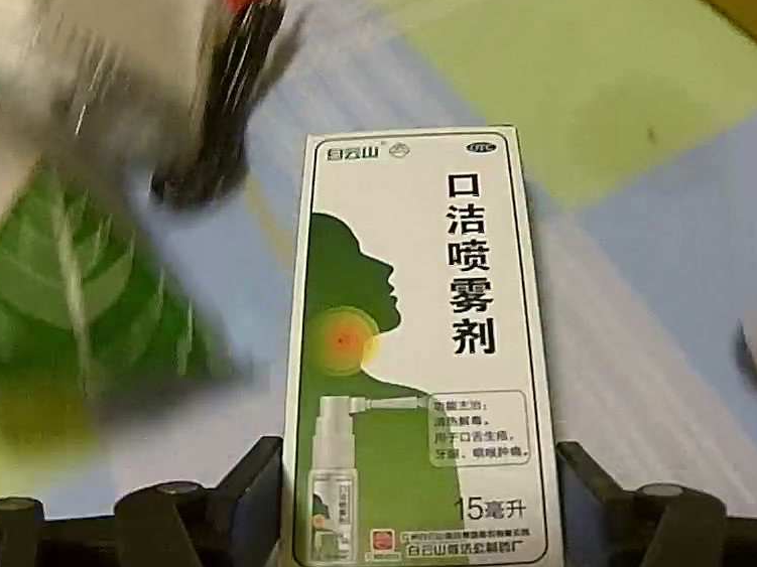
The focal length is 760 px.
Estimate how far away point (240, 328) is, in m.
0.19
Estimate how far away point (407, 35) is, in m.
0.25
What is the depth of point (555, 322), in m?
0.19
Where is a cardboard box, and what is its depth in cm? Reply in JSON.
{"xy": [417, 458], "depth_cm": 14.3}
